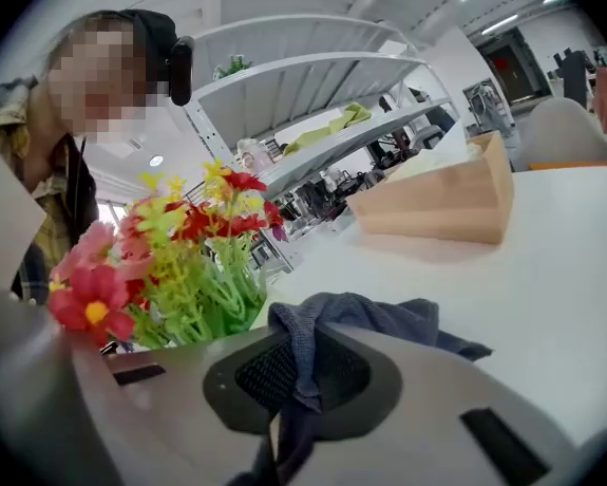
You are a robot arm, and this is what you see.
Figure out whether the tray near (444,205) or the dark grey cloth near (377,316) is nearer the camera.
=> Between the dark grey cloth near (377,316) and the tray near (444,205), the lens is nearest to the dark grey cloth.
